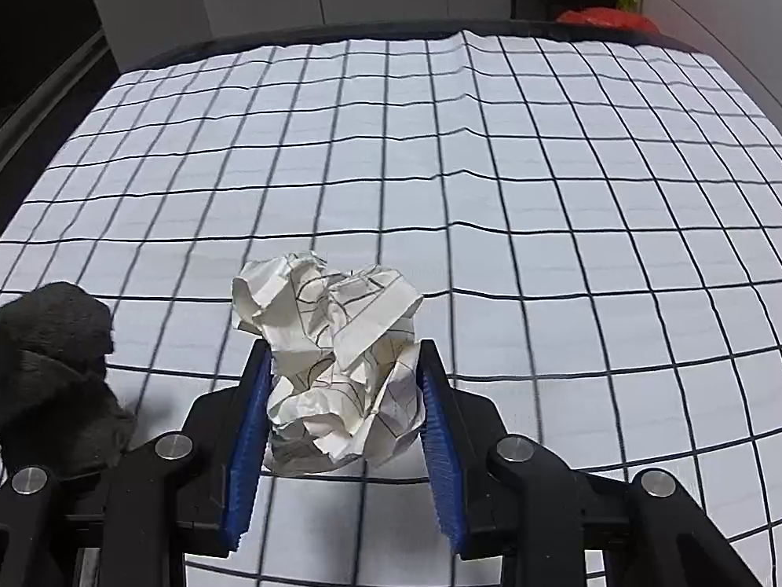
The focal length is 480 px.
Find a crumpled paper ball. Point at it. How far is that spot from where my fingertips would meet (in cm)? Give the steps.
Where the fingertips would meet: pixel (346, 380), depth ≈ 12.9 cm
Crumpled paper ball: pixel (335, 366), depth ≈ 10.5 cm
Forward = object depth − fingertip depth = 10.5 − 12.9 = -2.4 cm
Right of the fingertips ≈ -0.3 cm
Down from the fingertips ≈ -1.0 cm
Distance = √(forward² + right² + down²) = √((-2.4)² + (-0.3)² + (-1.0)²) = 2.6 cm
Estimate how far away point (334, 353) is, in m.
0.104
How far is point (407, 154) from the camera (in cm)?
32.6
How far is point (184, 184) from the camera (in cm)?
34.1
